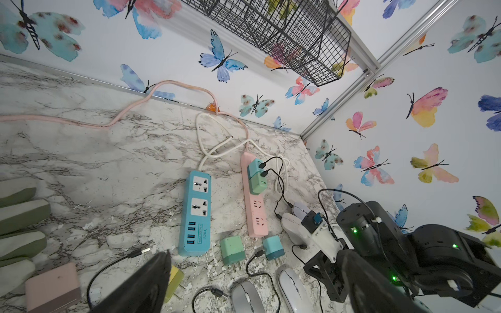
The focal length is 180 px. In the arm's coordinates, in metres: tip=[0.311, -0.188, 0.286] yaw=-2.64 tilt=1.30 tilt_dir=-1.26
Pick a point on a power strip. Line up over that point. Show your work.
Power strip: at (194, 246)
Spot straight below the gripper: (147, 310)
Offset right in the picture ≈ 0.039 m
Offset up in the picture ≈ 0.084 m
Picture right, in the arm's axes = (cos(yaw), sin(yaw)) = (cos(-2.64), sin(-2.64)) = (-0.877, -0.481)
Picture up, in the arm's axes = (-sin(yaw), cos(yaw)) = (0.481, -0.877)
Move = offset right * picture right + offset up * picture up = 0.039 * (-0.877, -0.481) + 0.084 * (0.481, -0.877) = (0.006, -0.092) m
New position = tip + move = (0.311, -0.188) + (0.006, -0.092) = (0.317, -0.280) m
Distance to move = sqrt(0.006^2 + (-0.092)^2) = 0.092 m
Lined up before moving (within 0.02 m)? 0.092 >= 0.02, so no
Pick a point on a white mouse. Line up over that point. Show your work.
White mouse: at (300, 235)
Spot straight below the gripper: (147, 310)
Offset right in the picture ≈ 0.325 m
Offset up in the picture ≈ 0.167 m
Picture right, in the arm's axes = (cos(yaw), sin(yaw)) = (cos(-2.64), sin(-2.64)) = (-0.877, -0.481)
Picture up, in the arm's axes = (-sin(yaw), cos(yaw)) = (0.481, -0.877)
Move = offset right * picture right + offset up * picture up = 0.325 * (-0.877, -0.481) + 0.167 * (0.481, -0.877) = (-0.205, -0.303) m
New position = tip + move = (0.311, -0.188) + (-0.205, -0.303) = (0.106, -0.491) m
Distance to move = sqrt((-0.205)^2 + (-0.303)^2) = 0.366 m
Lined up before moving (within 0.02 m)? 0.366 >= 0.02, so no
